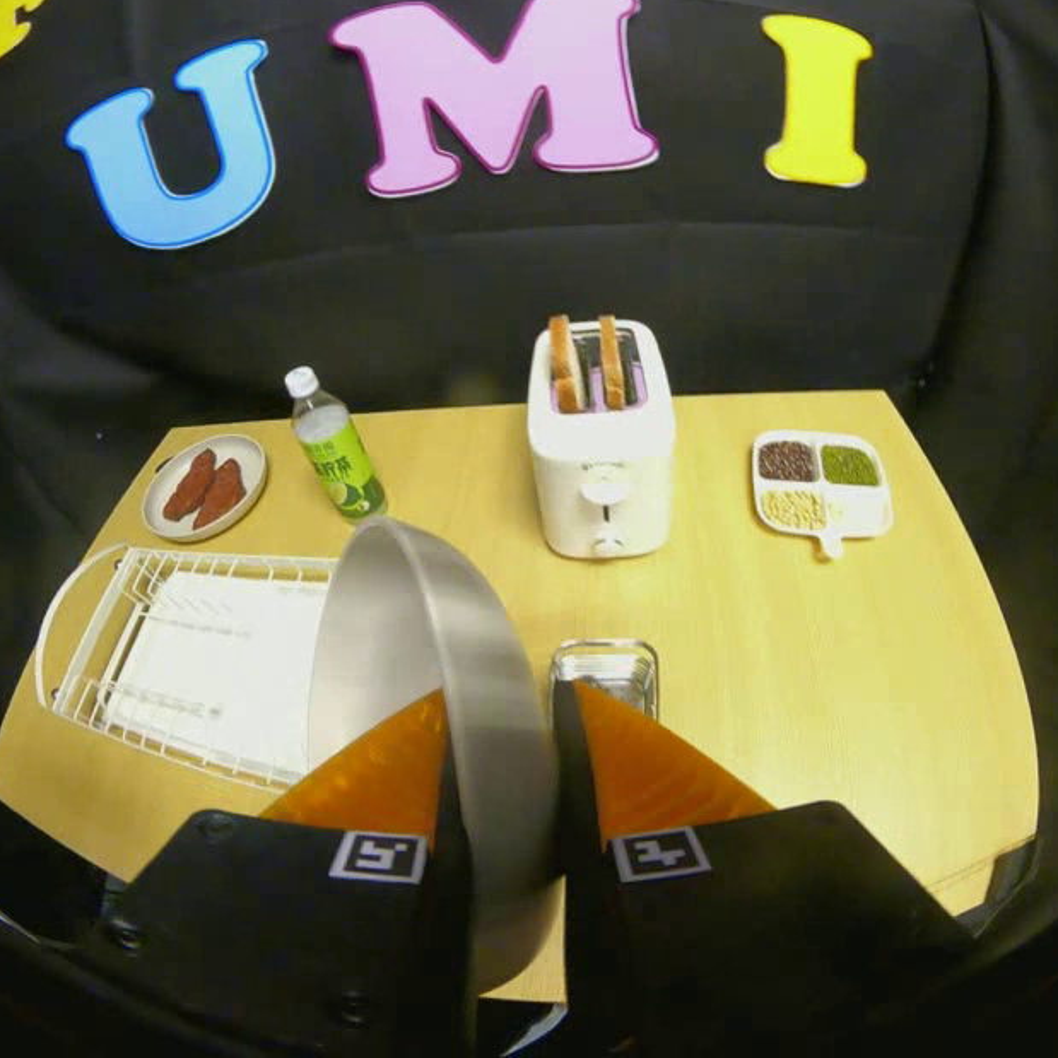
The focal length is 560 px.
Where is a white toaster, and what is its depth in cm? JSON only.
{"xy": [600, 460], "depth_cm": 41.4}
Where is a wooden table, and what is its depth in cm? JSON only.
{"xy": [848, 664], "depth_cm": 38.3}
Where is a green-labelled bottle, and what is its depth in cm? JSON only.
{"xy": [335, 446], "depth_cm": 50.9}
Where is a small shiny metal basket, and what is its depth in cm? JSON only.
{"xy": [605, 669], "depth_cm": 37.9}
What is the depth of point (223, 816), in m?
0.063
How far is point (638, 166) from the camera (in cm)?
55.0
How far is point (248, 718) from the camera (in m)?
0.413
